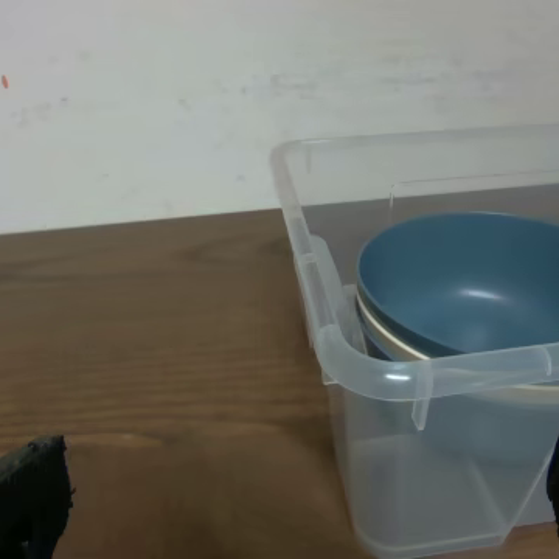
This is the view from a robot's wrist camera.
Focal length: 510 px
From the fingertips, the distance to the blue bowl seen at (483, 281) comes to 290 millimeters.
